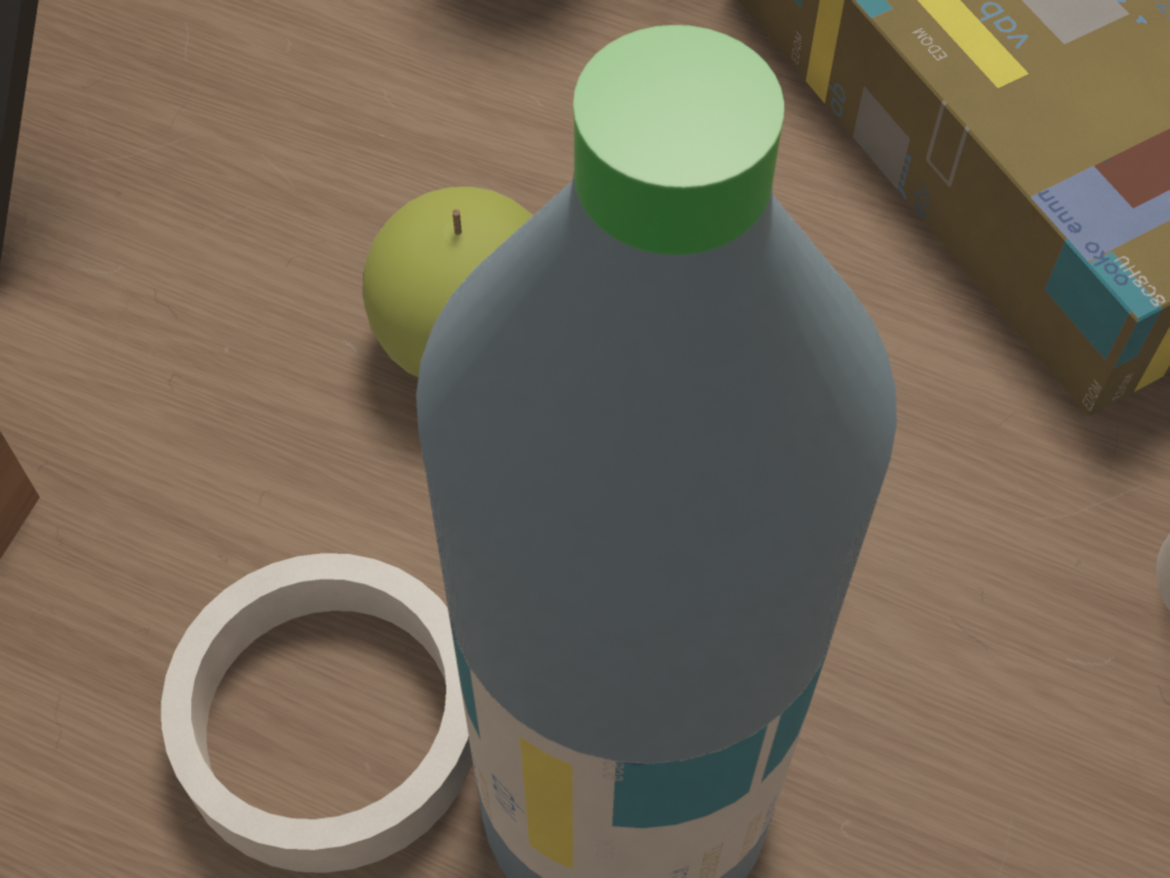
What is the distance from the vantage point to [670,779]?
1.188 feet

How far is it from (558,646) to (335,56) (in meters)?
0.407

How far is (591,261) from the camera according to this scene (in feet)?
0.834

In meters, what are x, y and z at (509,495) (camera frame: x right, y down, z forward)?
(-0.013, 0.009, 0.282)

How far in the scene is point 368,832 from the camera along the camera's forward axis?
47.7cm

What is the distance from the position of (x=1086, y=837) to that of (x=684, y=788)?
189 mm

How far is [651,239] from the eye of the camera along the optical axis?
0.793 ft

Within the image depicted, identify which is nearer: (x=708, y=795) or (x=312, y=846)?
(x=708, y=795)

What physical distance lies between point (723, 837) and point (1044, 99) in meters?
0.289

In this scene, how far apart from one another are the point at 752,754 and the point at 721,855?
0.247ft

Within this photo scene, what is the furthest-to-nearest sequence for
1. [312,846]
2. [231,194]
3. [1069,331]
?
[231,194] → [1069,331] → [312,846]

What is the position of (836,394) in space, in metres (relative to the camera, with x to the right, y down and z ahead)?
(0.042, -0.007, 0.280)

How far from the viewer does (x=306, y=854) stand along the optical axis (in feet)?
1.570

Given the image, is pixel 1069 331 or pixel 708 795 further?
pixel 1069 331

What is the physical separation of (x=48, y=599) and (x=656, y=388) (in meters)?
0.339

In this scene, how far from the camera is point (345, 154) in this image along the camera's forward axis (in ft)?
2.070

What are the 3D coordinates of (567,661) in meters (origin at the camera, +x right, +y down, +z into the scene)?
(-0.003, 0.042, 0.312)

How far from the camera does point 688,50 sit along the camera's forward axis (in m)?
0.243

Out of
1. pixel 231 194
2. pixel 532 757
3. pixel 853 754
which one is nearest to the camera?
pixel 532 757

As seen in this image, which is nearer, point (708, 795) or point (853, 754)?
point (708, 795)

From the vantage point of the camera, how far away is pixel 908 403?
0.577 m

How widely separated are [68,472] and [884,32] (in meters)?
0.318

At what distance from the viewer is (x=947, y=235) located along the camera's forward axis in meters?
0.604
